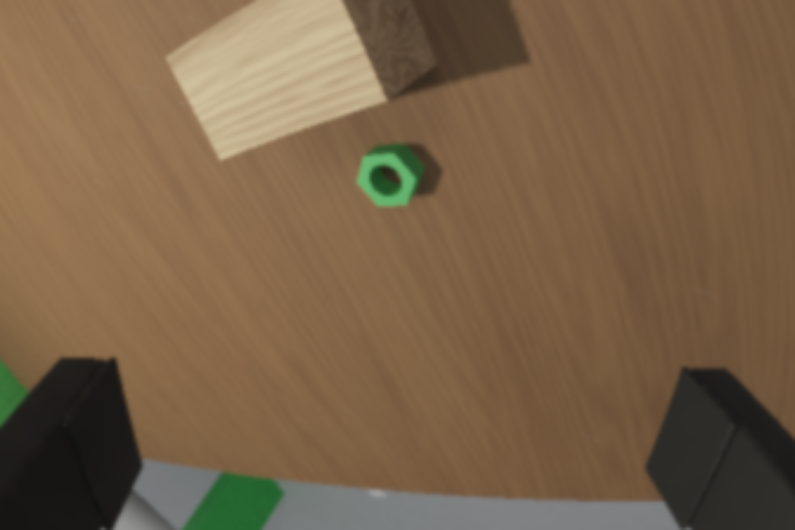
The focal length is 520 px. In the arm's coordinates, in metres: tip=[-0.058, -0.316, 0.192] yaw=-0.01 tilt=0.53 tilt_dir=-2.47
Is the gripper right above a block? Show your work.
Block: pixel (304, 55)
Spot straight below the gripper: (545, 117)
Offset right in the picture ≈ -0.078 m
Offset up in the picture ≈ 0.025 m
Picture right, in the arm's axes = (cos(yaw), sin(yaw)) = (cos(-0.01), sin(-0.01)) = (1.000, -0.010)
Picture up, in the arm's axes = (-sin(yaw), cos(yaw)) = (0.010, 1.000)
Move = offset right × picture right + offset up × picture up = -0.078 × (1.000, -0.010) + 0.025 × (0.010, 1.000) = (-0.078, 0.026) m
Target = tip + move = (-0.058, -0.316) + (-0.078, 0.026) = (-0.136, -0.290) m
Distance to move = √((-0.078)² + 0.026²) = 0.082 m
Lined up (within 0.02 m)? 0.082 ≥ 0.02, so no
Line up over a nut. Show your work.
Nut: pixel (386, 188)
Spot straight below the gripper: (545, 117)
Offset right in the picture ≈ -0.066 m
Offset up in the picture ≈ -0.050 m
Picture right, in the arm's axes = (cos(yaw), sin(yaw)) = (cos(-0.01), sin(-0.01)) = (1.000, -0.010)
Picture up, in the arm's axes = (-sin(yaw), cos(yaw)) = (0.010, 1.000)
Move = offset right × picture right + offset up × picture up = -0.066 × (1.000, -0.010) + (-0.050) × (0.010, 1.000) = (-0.067, -0.049) m
Target = tip + move = (-0.058, -0.316) + (-0.067, -0.049) = (-0.125, -0.365) m
Distance to move = √((-0.067)² + (-0.049)²) = 0.083 m
Lined up before the move (within 0.02 m)? 0.083 ≥ 0.02, so no
